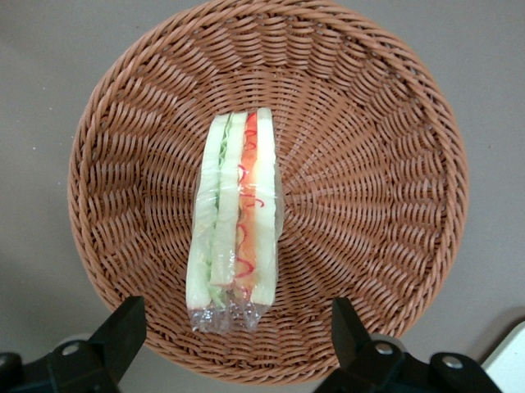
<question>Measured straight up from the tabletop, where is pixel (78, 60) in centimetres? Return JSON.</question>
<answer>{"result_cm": 0.0}</answer>
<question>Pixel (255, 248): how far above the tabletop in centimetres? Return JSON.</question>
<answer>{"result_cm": 11.5}</answer>
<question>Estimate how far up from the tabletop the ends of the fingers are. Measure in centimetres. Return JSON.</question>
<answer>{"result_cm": 13.2}</answer>
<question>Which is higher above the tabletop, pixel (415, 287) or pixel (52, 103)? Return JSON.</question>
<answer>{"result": "pixel (415, 287)"}</answer>
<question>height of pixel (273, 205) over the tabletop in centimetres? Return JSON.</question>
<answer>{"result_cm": 9.6}</answer>
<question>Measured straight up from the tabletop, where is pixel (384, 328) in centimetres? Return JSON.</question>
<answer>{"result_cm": 6.0}</answer>
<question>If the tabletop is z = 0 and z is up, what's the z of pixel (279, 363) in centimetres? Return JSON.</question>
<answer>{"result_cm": 4.9}</answer>
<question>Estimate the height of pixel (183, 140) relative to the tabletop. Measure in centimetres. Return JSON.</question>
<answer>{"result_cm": 1.7}</answer>
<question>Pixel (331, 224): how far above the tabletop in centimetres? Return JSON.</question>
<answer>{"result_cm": 2.0}</answer>
